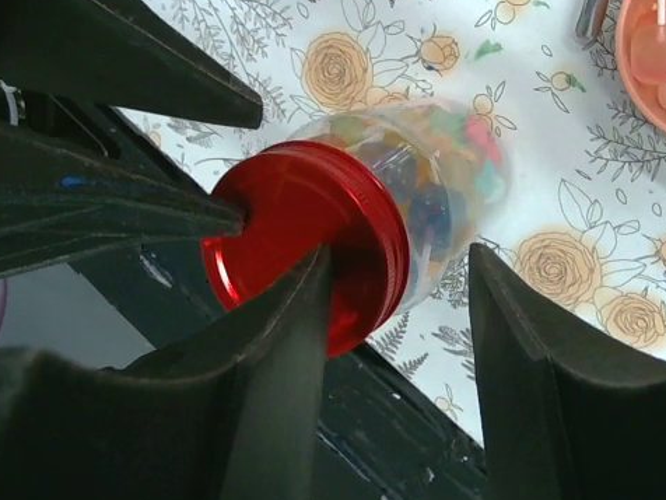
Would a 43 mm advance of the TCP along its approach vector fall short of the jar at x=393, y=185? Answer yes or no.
no
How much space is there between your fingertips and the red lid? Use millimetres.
roughly 31 mm
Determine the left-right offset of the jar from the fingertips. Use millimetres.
3 mm to the left
